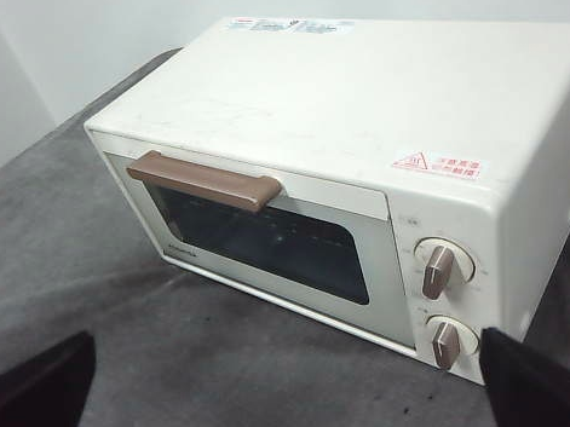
gap fingertips the beige bar handle = 26.0 centimeters
